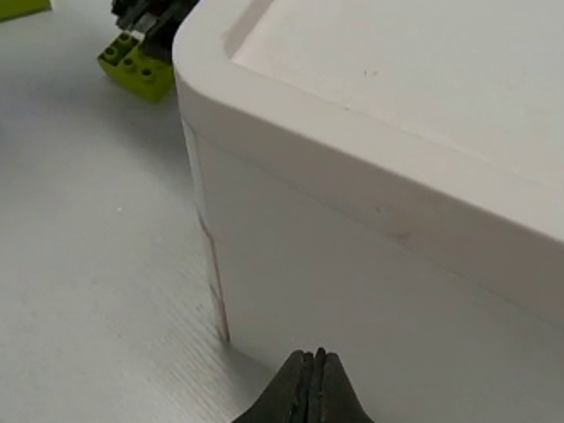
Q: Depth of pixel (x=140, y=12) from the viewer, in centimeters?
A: 39.5 centimeters
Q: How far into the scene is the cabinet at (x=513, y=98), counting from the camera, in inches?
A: 8.6 inches
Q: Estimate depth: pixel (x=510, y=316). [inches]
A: 8.1 inches
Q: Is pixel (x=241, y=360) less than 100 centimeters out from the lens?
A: yes
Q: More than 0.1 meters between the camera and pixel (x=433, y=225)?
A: yes
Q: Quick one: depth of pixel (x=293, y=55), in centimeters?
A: 22.3 centimeters
